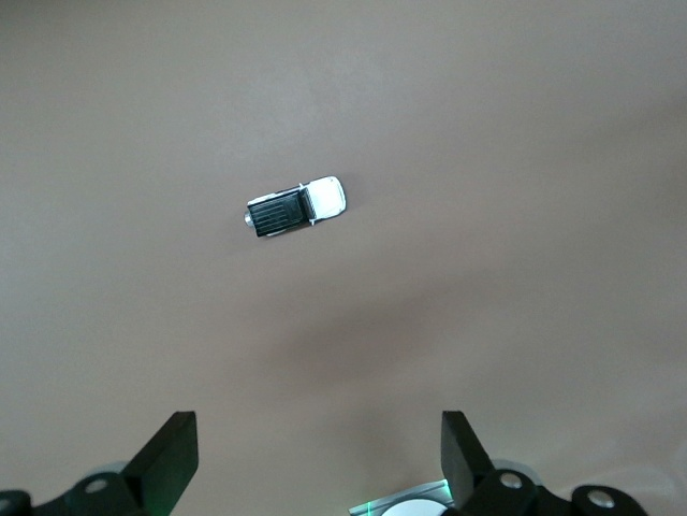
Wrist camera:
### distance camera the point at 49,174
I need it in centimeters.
about 55.3 centimeters

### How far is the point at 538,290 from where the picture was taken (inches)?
about 23.8 inches

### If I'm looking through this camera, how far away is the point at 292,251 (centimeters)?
about 58.5 centimeters

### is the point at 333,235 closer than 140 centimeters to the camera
yes

